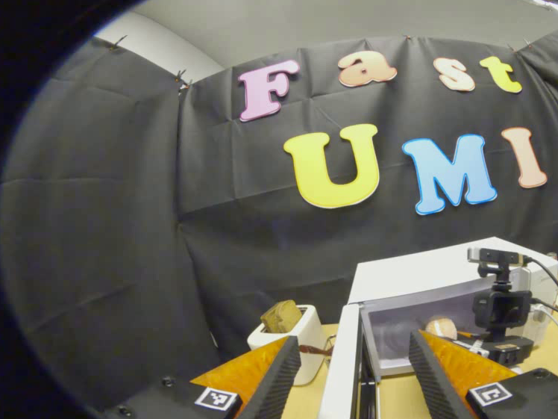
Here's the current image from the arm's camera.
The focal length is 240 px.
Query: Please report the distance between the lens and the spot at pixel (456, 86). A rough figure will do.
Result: 0.74 meters.
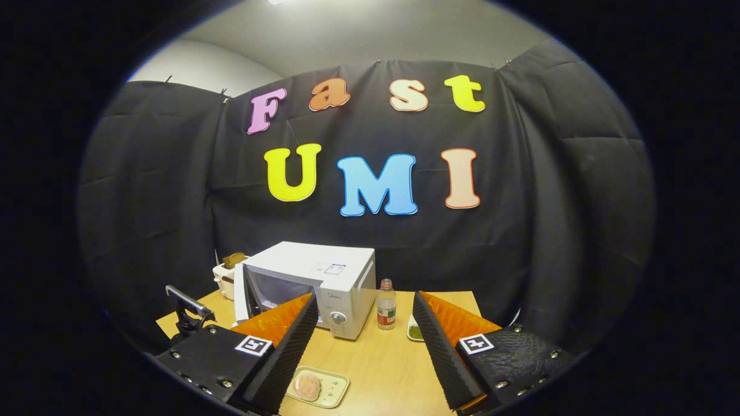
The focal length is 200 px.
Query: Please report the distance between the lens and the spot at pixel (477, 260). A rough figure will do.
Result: 0.75 meters.
